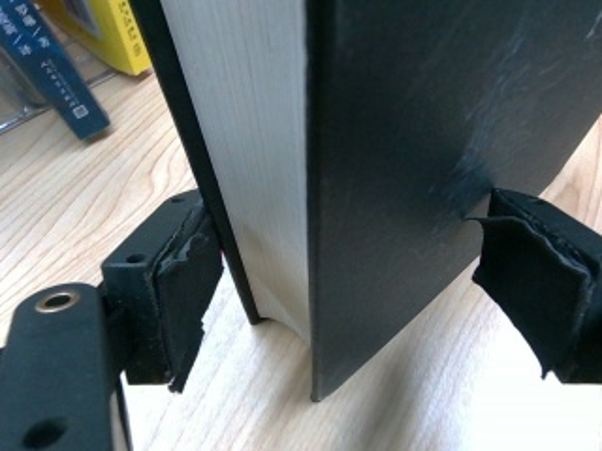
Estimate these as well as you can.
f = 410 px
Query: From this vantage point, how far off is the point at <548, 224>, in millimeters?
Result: roughly 76 millimeters
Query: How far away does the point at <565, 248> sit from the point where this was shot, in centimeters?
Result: roughly 7.1 centimeters
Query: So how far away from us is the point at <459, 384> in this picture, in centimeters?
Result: roughly 12.5 centimeters
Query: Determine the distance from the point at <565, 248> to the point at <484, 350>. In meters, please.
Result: roughly 0.071 meters
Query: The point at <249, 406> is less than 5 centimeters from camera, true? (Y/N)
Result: N
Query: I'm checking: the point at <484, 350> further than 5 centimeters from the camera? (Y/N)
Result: Y
